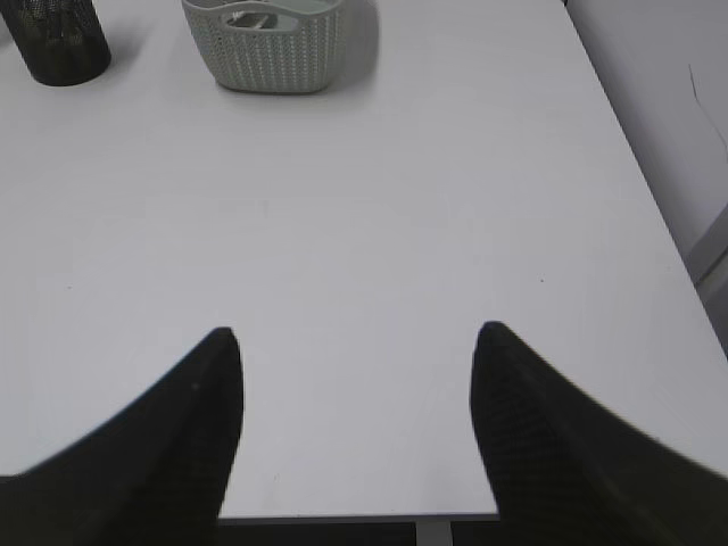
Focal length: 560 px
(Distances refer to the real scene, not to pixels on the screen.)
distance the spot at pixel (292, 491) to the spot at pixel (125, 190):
273 mm.
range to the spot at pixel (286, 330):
373 mm.
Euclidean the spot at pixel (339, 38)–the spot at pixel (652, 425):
388 mm.
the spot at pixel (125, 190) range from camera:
448 mm.
